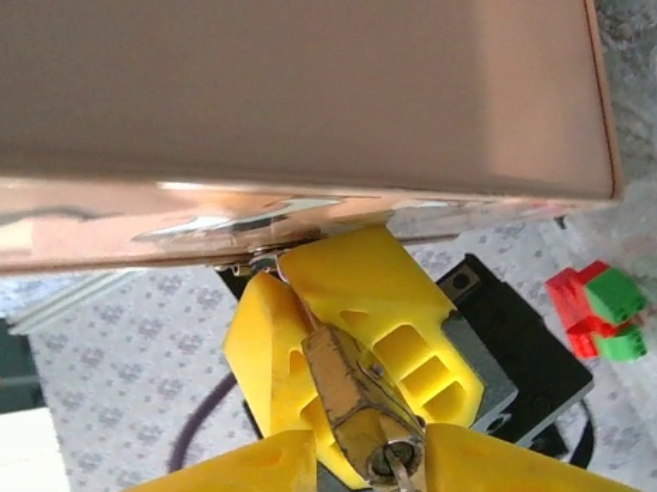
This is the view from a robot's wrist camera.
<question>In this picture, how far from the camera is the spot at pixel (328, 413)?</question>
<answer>9.6 centimetres</answer>
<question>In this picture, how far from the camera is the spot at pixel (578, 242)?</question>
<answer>57.4 centimetres</answer>
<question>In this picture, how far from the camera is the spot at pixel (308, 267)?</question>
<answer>12.2 centimetres</answer>
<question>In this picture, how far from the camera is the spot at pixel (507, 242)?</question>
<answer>84.6 centimetres</answer>
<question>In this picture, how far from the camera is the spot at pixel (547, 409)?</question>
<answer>15.2 centimetres</answer>
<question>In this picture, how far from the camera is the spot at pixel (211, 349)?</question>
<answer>97.1 centimetres</answer>
